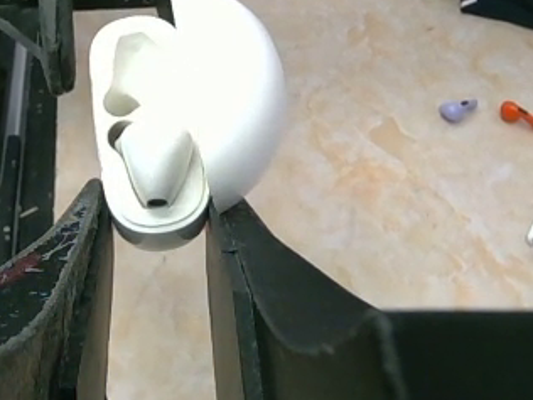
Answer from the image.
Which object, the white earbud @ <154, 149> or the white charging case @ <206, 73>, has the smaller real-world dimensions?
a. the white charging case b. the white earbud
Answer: b
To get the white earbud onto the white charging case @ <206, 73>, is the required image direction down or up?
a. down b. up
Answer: b
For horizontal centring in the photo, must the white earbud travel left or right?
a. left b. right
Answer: b
